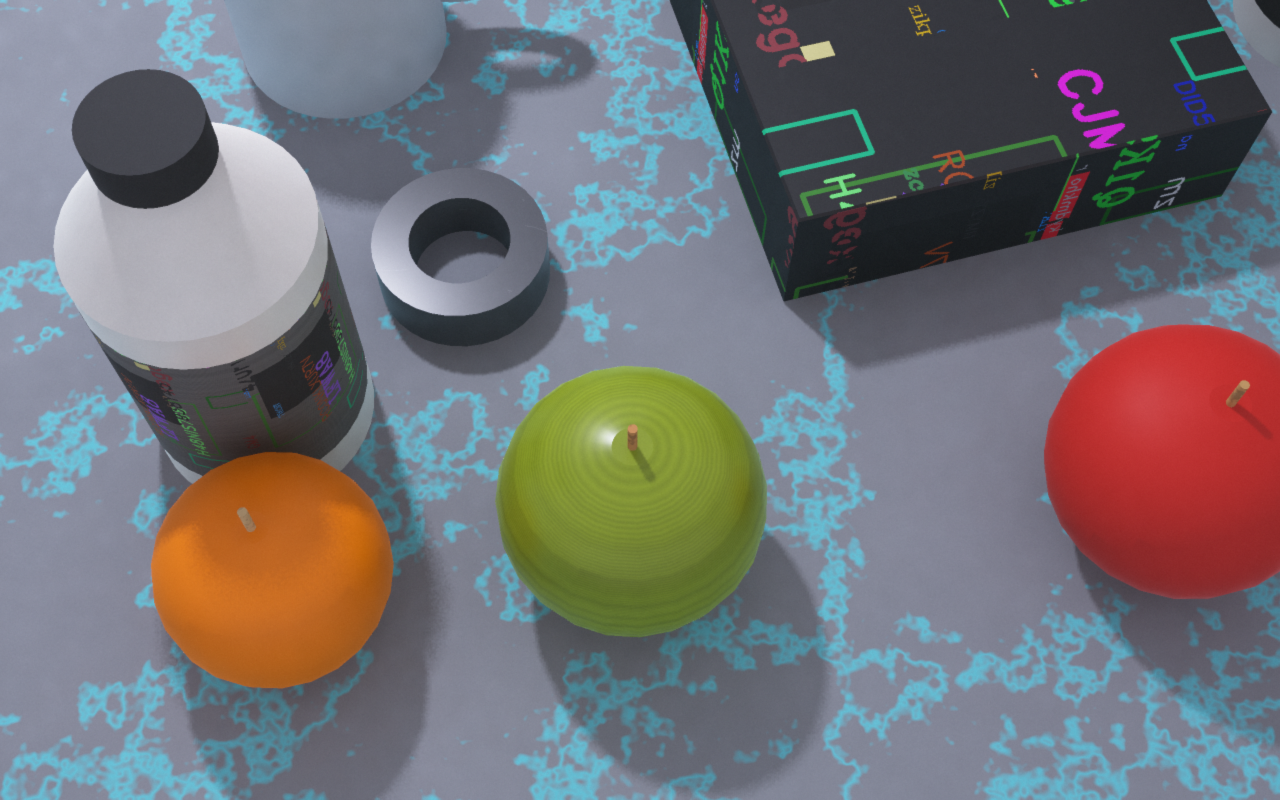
the spot at <864, 501> depth estimate ... 460mm
camera range to the bottle at <210, 280> ... 365mm
distance camera to the spot at <1200, 339> ... 412mm
distance from camera to the spot at <1073, 514> ... 419mm
the spot at <138, 467> depth ... 463mm
lens-to-spot at <448, 106> distance ... 527mm
the spot at <1088, 482> camera range ... 409mm
